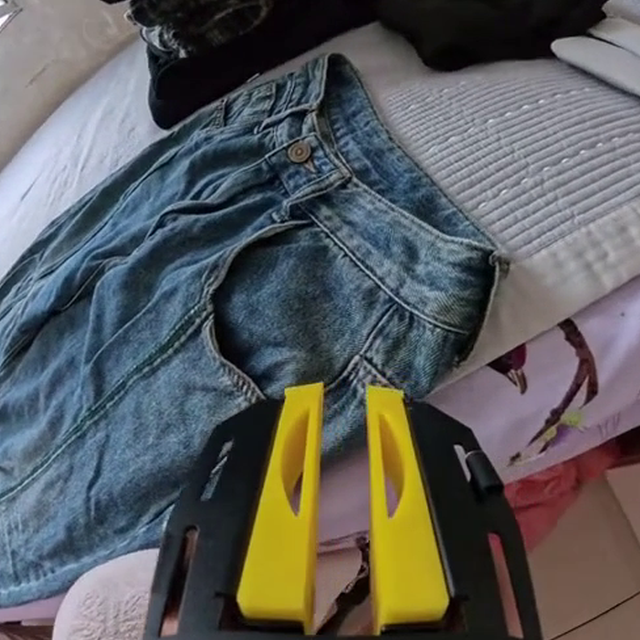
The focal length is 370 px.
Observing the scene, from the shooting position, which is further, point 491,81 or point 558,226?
point 491,81

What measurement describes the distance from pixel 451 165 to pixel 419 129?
0.199 feet

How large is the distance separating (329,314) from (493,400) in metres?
0.115

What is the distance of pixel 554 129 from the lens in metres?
0.241

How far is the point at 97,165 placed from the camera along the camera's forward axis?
0.654m

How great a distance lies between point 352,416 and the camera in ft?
0.655

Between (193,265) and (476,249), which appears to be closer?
(476,249)

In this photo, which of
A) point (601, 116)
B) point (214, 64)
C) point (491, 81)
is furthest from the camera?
point (214, 64)

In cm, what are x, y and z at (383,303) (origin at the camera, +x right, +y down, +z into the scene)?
(3.8, -1.1, 22.3)

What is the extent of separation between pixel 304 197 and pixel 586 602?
0.785 metres

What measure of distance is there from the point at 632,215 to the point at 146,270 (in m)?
0.378

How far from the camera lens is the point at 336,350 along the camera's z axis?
22.7cm

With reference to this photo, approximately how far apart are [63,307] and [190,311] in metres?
0.230

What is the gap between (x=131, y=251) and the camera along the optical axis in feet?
1.157

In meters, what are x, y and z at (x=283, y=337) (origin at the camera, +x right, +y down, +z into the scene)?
(-0.023, 0.011, 0.229)

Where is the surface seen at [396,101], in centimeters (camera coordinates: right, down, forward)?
(7.0, -21.7, 33.0)

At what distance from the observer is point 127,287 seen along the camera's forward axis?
0.312m

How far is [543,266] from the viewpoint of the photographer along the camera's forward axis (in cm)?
20.5

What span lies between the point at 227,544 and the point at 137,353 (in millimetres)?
265

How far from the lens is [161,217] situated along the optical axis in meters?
0.318

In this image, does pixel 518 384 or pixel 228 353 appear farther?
pixel 228 353

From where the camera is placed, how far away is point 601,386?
174mm

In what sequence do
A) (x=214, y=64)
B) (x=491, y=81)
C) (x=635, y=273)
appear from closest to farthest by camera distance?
(x=635, y=273) → (x=491, y=81) → (x=214, y=64)
